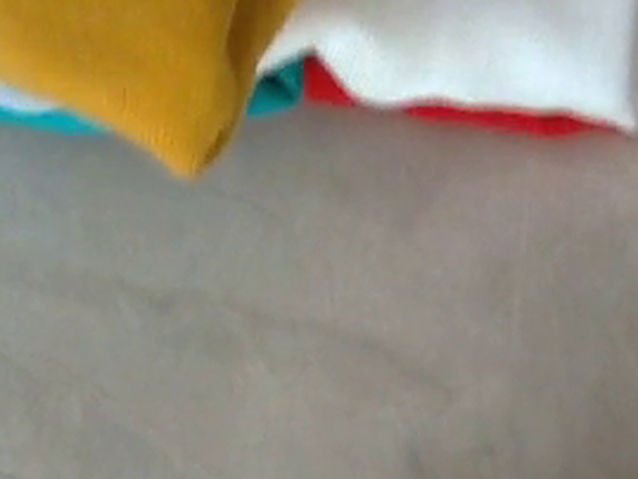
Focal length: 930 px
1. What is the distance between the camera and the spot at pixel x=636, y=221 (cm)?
13.0 cm from the camera.
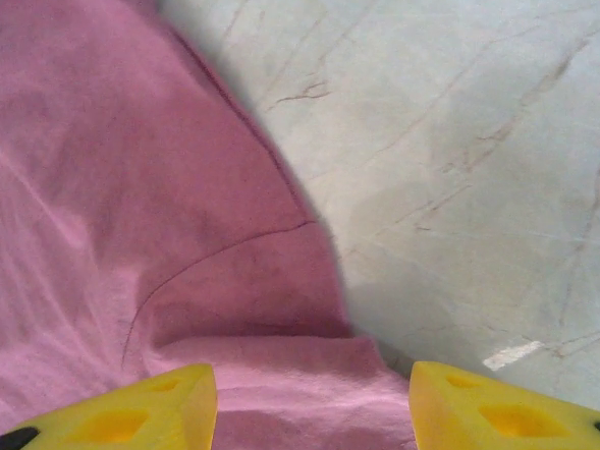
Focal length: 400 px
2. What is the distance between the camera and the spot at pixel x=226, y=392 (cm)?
15.3 cm from the camera.
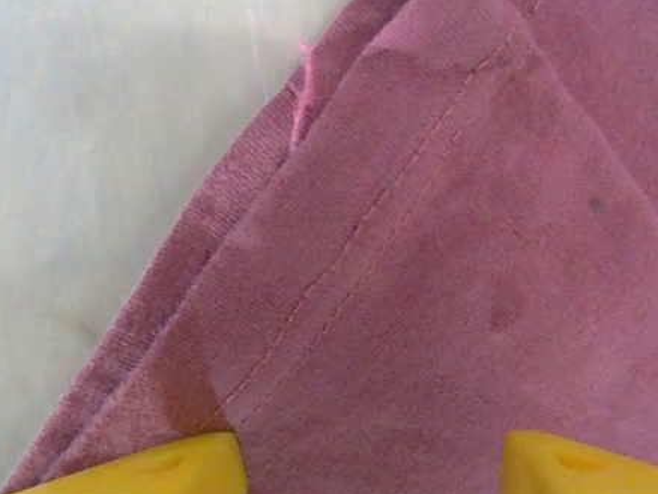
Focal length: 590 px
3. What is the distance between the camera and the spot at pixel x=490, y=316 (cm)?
9.7 cm from the camera.
